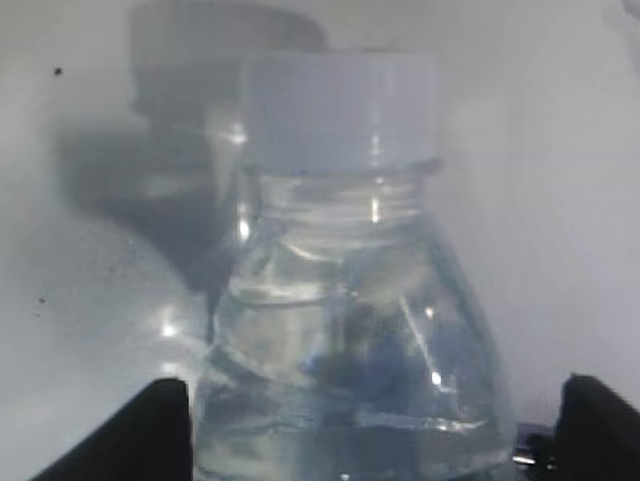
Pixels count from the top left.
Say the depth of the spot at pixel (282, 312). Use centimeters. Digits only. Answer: 15.1
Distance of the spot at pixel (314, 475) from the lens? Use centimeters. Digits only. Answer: 14.3
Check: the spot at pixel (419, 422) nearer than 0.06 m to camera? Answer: no
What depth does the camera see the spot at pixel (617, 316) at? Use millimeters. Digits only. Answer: 170
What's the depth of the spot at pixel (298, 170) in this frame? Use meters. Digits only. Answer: 0.148
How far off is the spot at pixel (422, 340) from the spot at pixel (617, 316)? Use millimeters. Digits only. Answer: 51
